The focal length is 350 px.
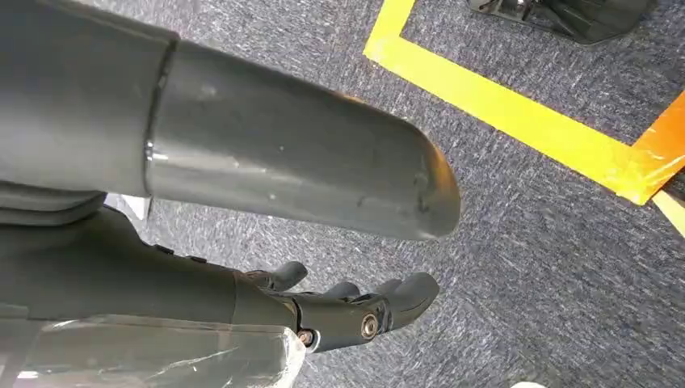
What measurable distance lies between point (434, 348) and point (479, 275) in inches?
7.15

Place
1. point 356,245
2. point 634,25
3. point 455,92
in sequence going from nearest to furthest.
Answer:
point 634,25 < point 455,92 < point 356,245

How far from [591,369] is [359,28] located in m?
0.677

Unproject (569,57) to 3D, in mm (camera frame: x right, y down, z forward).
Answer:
(311, -190, 473)

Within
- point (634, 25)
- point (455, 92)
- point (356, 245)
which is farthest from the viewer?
point (356, 245)

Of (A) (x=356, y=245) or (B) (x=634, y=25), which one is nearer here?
(B) (x=634, y=25)

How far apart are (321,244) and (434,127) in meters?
0.359

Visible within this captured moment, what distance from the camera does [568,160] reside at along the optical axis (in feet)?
1.612

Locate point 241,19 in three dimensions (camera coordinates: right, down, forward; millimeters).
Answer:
(-236, -413, 811)

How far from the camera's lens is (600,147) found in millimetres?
468

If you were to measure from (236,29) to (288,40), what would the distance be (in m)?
0.172

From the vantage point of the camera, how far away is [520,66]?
50.8 cm

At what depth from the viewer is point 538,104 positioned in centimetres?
50.3

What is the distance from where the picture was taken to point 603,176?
1.545 ft

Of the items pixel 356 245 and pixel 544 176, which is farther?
pixel 356 245

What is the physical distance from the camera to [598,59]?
0.456 meters

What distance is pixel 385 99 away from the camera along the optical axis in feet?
2.104

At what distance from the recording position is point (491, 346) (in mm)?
597

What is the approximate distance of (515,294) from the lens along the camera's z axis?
0.561m

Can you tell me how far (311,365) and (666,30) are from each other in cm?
89.7

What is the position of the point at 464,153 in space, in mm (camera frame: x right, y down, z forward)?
(200, -70, 575)

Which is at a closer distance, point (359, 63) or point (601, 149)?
point (601, 149)

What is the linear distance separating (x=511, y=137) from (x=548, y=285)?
9.23 inches
